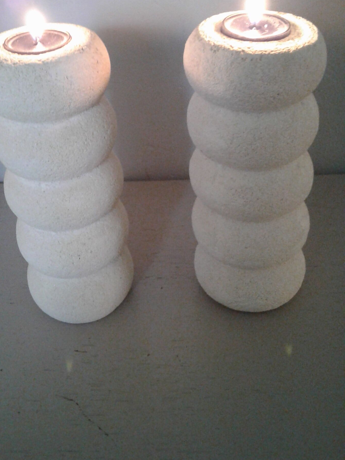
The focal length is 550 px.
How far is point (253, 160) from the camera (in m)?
0.325
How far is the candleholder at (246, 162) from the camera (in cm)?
36.6
